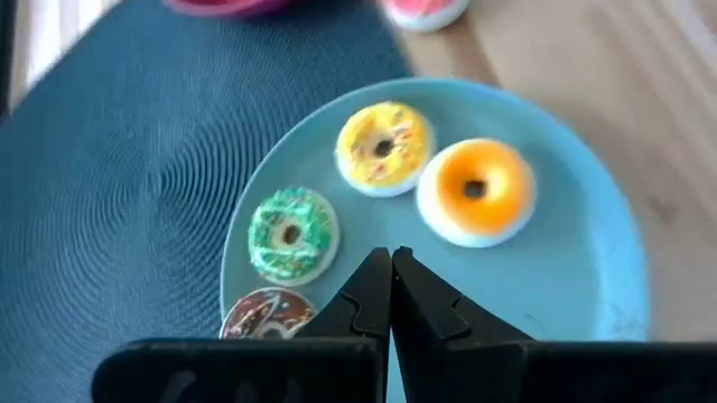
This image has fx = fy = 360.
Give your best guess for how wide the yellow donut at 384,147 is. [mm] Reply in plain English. The physical width of the yellow donut at 384,147 comes out to 46 mm.
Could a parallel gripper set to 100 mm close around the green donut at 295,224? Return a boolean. True
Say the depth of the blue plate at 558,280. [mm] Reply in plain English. From the lens, the blue plate at 558,280 is about 156 mm away.
